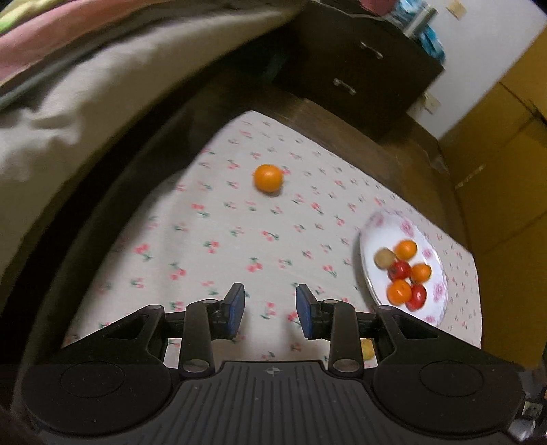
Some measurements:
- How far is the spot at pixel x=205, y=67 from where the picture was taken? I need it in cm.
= 28.3
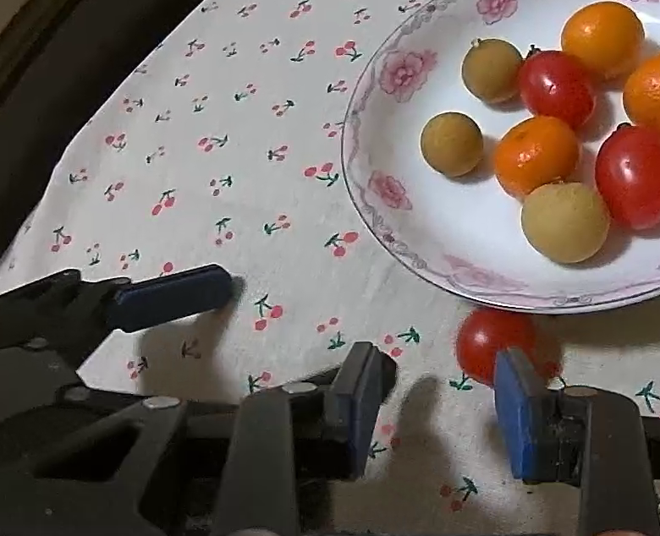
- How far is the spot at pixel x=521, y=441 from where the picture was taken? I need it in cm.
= 9.9
